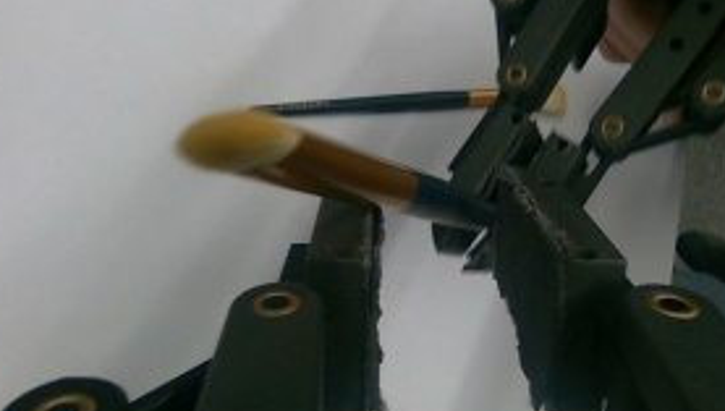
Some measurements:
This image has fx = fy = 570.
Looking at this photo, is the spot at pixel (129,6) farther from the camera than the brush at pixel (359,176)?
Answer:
yep
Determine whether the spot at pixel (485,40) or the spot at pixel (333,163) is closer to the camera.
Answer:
spot at pixel (333,163)
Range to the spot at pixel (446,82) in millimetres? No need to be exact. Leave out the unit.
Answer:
291
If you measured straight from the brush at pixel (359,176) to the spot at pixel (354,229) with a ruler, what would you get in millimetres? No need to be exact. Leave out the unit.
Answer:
8
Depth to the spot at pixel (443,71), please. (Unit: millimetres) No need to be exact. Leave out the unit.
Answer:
294
